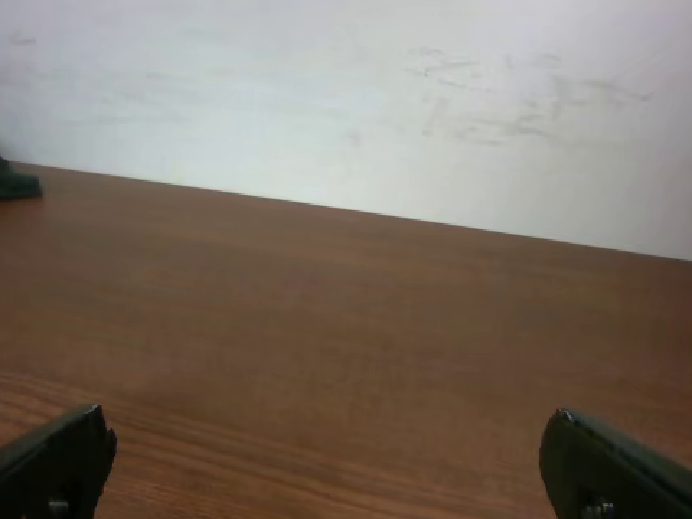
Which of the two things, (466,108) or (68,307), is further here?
(466,108)

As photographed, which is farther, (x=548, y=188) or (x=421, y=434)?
(x=548, y=188)

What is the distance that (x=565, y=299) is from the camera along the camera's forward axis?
486 mm

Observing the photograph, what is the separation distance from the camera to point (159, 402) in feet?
1.034

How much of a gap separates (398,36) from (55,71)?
0.457 meters

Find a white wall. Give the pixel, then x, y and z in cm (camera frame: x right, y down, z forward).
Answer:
(330, 101), at (-1.9, -19.5, 57.7)

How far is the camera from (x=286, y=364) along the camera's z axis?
0.361 m

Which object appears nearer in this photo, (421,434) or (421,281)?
(421,434)

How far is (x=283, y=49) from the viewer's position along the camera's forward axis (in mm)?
557

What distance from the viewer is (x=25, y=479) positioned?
0.220 feet

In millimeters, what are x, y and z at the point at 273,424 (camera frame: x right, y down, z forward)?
(-49, 110, 309)

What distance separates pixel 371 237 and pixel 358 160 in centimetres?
10.9

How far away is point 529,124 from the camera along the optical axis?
1.821ft

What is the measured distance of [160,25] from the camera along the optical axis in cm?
56.3

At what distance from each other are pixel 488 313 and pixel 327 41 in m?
0.358

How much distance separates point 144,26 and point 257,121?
0.178m

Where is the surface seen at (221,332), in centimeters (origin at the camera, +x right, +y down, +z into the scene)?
(-10.4, 6.1, 38.7)

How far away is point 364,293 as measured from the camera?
0.458 metres
